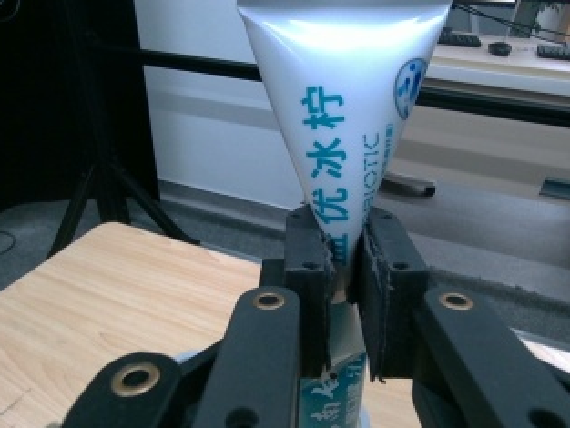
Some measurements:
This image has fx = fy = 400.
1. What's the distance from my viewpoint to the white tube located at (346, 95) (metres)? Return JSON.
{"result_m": 0.073}
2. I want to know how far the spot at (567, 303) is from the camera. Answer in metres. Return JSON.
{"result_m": 1.301}
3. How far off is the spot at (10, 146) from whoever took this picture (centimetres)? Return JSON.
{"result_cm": 140.0}
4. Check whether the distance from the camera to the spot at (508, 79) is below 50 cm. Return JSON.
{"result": false}
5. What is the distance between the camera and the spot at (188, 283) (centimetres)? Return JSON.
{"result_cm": 52.4}
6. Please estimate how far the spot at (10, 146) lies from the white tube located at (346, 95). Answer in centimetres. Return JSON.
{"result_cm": 165.0}
